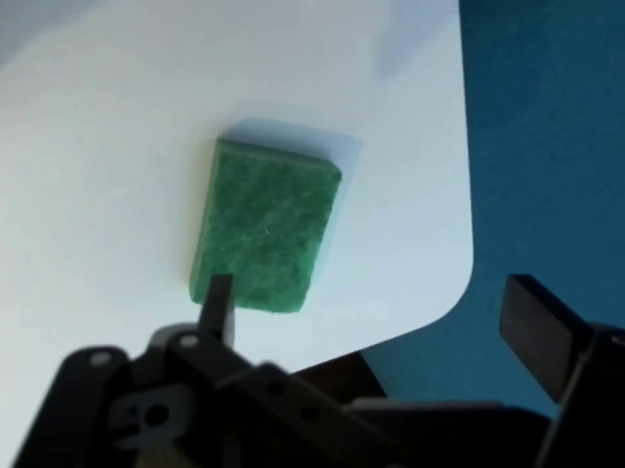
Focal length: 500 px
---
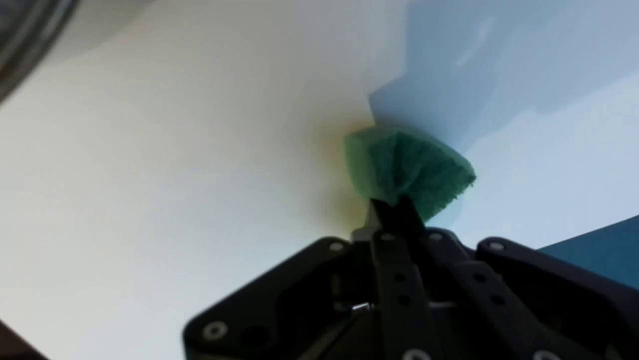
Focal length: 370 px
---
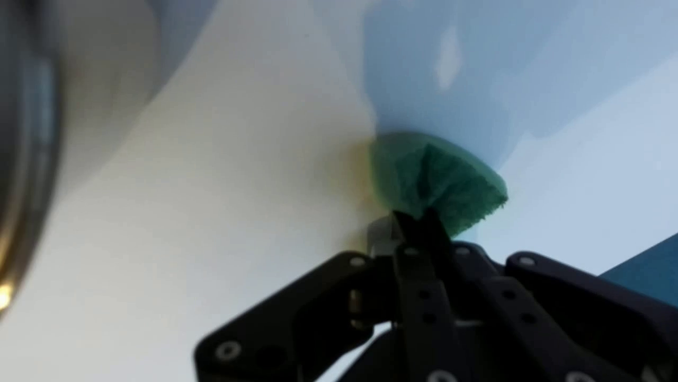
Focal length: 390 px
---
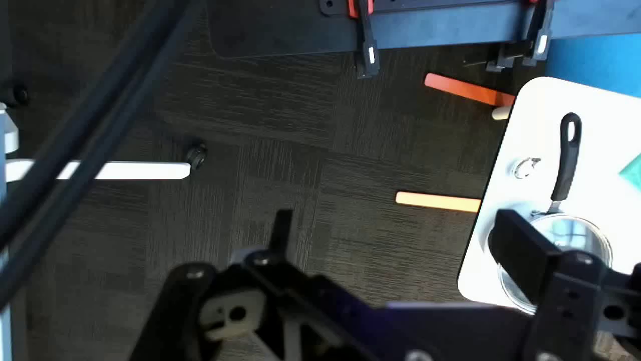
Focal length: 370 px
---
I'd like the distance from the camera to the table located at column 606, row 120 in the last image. 0.611 meters
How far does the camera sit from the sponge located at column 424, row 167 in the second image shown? 0.157 meters
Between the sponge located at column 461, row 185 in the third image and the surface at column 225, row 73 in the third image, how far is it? 0.102 meters
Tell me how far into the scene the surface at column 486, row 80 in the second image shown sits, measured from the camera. 0.175 meters
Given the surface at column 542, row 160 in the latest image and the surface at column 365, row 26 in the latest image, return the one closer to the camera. The surface at column 365, row 26 in the latest image
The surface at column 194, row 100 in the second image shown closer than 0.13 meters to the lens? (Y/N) N
